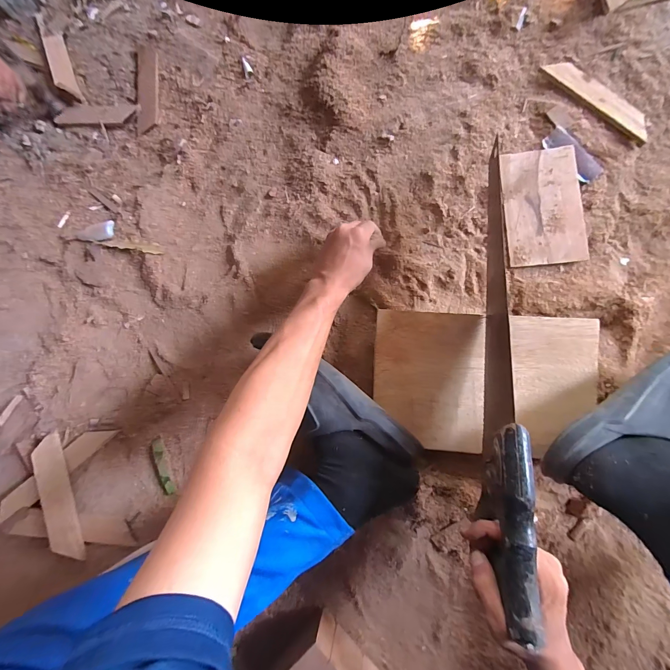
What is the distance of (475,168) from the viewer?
0.510 meters

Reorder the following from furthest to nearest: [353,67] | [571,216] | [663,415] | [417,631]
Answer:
[353,67], [571,216], [417,631], [663,415]

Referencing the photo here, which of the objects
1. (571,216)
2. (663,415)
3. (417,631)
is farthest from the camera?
(571,216)

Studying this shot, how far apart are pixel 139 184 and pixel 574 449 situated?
773 mm

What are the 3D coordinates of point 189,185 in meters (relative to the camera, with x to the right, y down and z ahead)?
(-0.266, -0.272, 0.565)

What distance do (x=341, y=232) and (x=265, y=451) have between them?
0.279 metres

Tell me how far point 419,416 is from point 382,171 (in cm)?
40.1

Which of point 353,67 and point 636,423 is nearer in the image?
point 636,423

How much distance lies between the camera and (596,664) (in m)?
0.409

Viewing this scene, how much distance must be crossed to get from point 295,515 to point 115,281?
0.494 meters

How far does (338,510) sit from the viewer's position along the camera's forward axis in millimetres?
347

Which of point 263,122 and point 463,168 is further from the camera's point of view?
point 263,122

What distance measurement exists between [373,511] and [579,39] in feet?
2.666

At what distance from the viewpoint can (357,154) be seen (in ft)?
1.747

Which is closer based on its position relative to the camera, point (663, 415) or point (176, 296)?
point (663, 415)

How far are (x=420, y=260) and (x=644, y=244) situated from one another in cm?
35.0

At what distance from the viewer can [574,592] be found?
41.8 centimetres

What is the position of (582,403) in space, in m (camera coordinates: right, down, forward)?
(0.328, 0.091, 0.410)

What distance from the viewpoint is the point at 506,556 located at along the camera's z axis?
26.9 cm

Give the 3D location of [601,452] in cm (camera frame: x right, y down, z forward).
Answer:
(28.9, 12.7, 33.5)

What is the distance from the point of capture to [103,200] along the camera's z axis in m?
0.572

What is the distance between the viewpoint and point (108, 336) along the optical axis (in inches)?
21.04

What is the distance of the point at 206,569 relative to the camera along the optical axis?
196 millimetres
